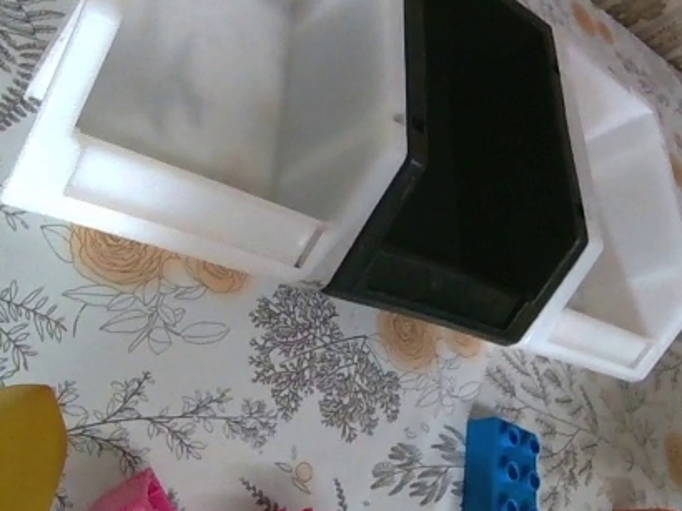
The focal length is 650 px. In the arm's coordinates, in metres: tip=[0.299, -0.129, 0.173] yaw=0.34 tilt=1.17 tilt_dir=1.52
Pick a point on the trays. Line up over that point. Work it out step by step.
Trays: pixel (215, 57)
Going straight down, the gripper lands at: (39, 503)
Gap right in the picture ≈ 0.028 m
Gap up in the picture ≈ 0.188 m
Picture right, in the arm's axes = (cos(yaw), sin(yaw)) = (cos(0.34), sin(0.34)) = (0.943, 0.333)
Picture up, in the arm's axes = (-sin(yaw), cos(yaw)) = (-0.333, 0.943)
Move = gap right · picture right + gap up · picture up = 0.028 · (0.943, 0.333) + 0.188 · (-0.333, 0.943) = (-0.036, 0.187) m
Goal = tip + move = (0.299, -0.129) + (-0.036, 0.187) = (0.263, 0.058) m
Distance to move = √((-0.036)² + 0.187²) = 0.190 m
Already lined up (within 0.02 m)? 0.190 ≥ 0.02, so no
